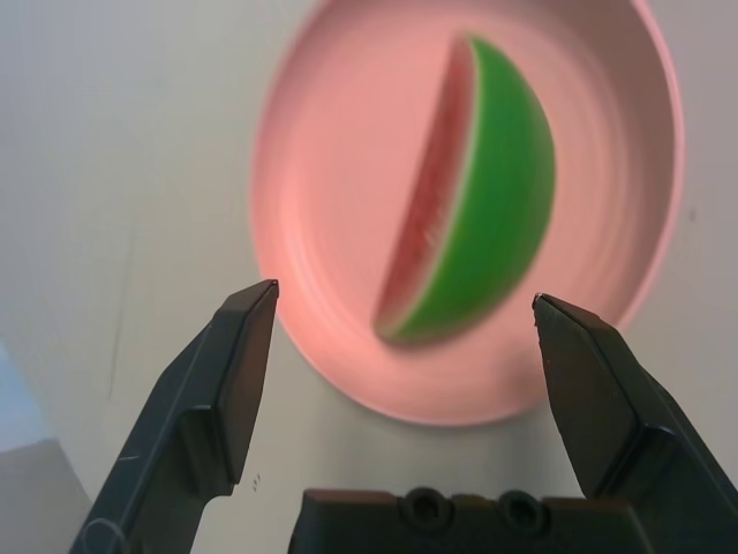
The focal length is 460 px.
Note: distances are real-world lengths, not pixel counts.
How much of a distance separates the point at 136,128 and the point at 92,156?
0.282ft

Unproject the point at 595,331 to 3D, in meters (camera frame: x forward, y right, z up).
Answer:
(0.098, 0.049, -0.011)

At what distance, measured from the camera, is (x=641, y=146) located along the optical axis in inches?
5.70

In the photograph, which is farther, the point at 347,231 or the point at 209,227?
the point at 209,227

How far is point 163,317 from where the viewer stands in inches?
14.18

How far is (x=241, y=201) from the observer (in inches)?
11.28

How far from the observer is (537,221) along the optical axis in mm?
167

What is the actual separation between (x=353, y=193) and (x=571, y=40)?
0.110 meters

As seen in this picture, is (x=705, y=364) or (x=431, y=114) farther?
(x=431, y=114)

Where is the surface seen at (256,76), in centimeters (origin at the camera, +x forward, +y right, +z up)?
(27.0, -6.7, 12.1)

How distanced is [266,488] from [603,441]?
0.251 m

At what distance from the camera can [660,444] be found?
0.077 metres

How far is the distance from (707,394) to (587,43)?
12.0cm

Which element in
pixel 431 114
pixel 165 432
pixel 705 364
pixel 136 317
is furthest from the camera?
pixel 136 317

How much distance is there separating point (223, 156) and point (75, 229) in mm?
263

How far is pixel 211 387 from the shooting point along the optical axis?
0.081 m

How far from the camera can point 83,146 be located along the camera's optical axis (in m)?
0.429

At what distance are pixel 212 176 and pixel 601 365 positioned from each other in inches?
10.91

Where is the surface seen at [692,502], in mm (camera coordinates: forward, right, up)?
(71, 51, -35)

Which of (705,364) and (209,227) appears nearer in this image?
(705,364)

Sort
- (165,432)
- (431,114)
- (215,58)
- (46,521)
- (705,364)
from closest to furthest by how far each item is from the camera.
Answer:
(165,432) → (705,364) → (431,114) → (215,58) → (46,521)

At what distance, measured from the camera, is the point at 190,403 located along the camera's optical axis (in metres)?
0.078

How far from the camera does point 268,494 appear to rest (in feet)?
0.946
